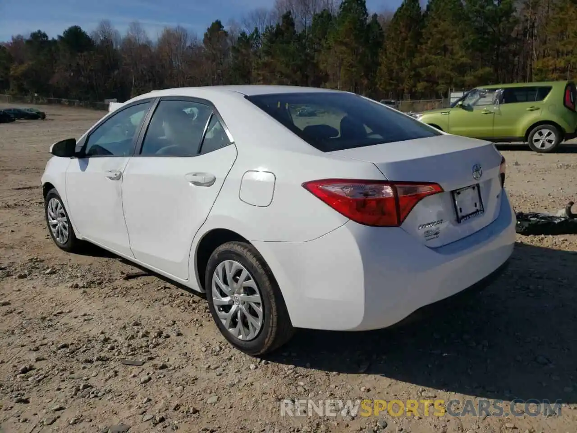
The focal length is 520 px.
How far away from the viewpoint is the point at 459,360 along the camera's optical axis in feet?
10.2

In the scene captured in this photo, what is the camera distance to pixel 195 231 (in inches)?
130

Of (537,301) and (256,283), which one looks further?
(537,301)

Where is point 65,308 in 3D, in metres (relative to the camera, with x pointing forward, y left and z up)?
(4.03, 1.74, -0.71)

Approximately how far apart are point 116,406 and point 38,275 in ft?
8.00

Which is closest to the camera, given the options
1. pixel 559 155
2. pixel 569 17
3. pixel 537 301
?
pixel 537 301

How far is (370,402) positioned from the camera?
2752mm

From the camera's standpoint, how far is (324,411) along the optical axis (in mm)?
2693

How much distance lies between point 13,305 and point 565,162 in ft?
34.0

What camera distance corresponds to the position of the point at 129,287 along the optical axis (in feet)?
14.5

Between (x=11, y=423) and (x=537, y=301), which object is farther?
(x=537, y=301)

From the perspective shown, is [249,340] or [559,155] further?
[559,155]

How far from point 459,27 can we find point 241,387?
51210mm

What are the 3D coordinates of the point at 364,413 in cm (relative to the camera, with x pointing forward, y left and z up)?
(267, -39, -102)

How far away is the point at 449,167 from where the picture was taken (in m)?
2.83

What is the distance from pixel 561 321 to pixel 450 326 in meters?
0.76

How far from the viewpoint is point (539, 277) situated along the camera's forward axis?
14.0ft

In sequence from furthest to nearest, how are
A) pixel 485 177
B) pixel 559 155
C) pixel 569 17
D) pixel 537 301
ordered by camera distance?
pixel 569 17 > pixel 559 155 > pixel 537 301 > pixel 485 177

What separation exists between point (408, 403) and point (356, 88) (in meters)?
60.5

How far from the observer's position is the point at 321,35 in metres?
65.4

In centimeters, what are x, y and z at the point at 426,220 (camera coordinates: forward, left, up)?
(269, -72, -2)

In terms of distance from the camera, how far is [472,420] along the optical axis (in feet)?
8.48

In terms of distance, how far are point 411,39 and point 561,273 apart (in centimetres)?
5611
